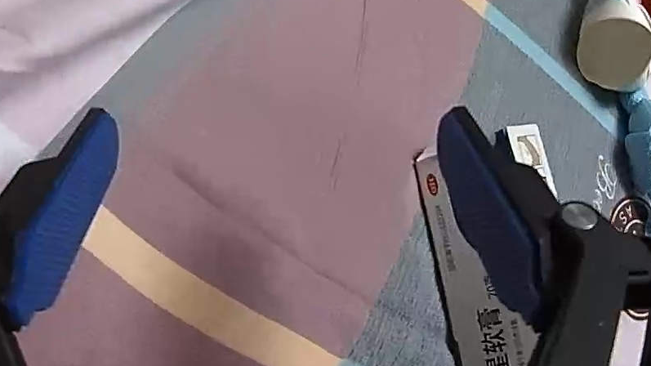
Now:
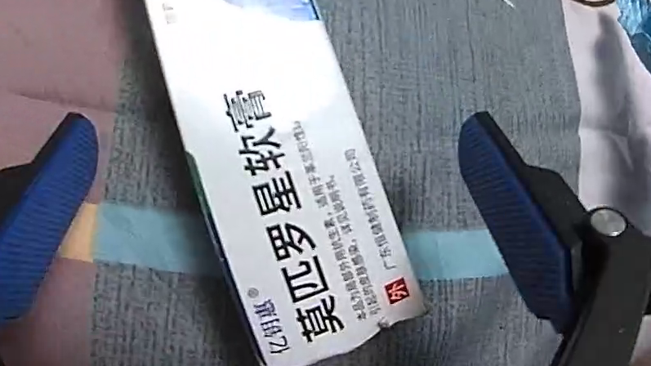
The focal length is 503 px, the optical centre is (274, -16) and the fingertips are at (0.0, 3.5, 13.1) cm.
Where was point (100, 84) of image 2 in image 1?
[371, 282]
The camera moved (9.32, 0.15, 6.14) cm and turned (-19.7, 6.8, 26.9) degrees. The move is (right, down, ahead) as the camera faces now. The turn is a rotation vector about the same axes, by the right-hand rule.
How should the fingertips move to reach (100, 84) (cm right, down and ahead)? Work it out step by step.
In image 1: (371, 282)
Lens distortion: too large to triangulate
Depth by eye ≈ 12.4 cm
Right of the camera ≈ -4.5 cm
Down from the camera ≈ 2.6 cm
From the fingertips = (right, down, depth) - fingertips = (-4.5, 2.6, 12.4) - (0.0, 3.5, 13.1) = (-4.5, -0.9, -0.7) cm
If I closed now, would that point be between the fingertips? maybe
